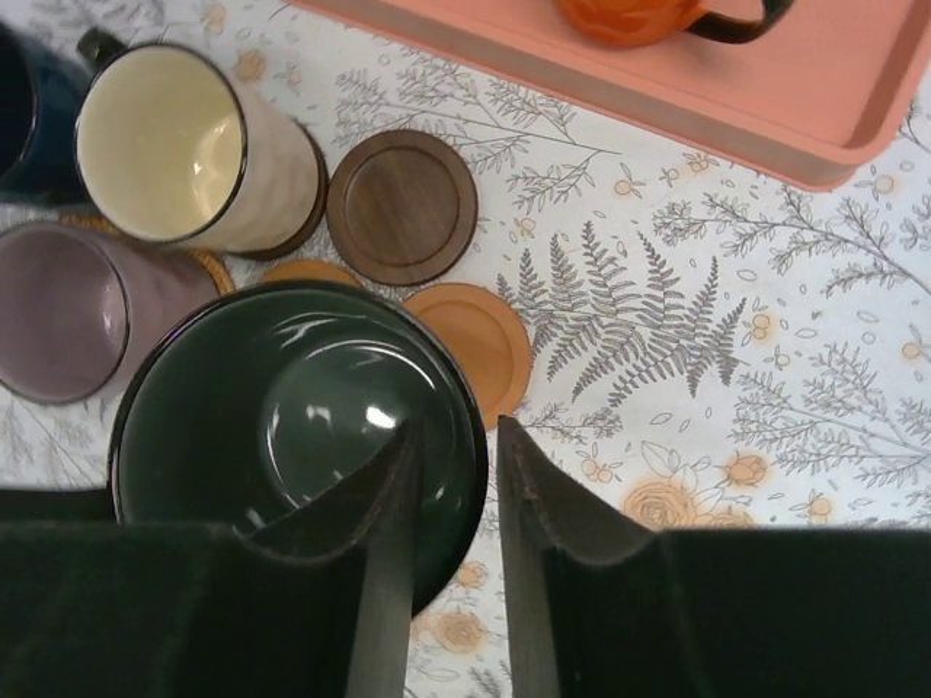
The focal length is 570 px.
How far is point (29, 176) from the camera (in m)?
0.28
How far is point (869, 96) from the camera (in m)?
0.28
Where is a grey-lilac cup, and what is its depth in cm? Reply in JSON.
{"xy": [66, 313], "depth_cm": 32.5}
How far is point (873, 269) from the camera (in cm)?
30.2
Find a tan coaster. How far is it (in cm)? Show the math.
Pixel: (473, 342)
Opposite edges: (442, 283), (521, 400)
Span in pixels = √((521 - 442)² + (400 - 283)²) = 141 px
Real span ≈ 8.1 cm
Distance = focal length × real span / span in pixels = 570 × 8.1 / 141 = 32.7 cm
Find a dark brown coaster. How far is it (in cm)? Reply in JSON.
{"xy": [403, 207], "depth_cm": 33.0}
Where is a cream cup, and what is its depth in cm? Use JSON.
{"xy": [160, 138], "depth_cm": 30.4}
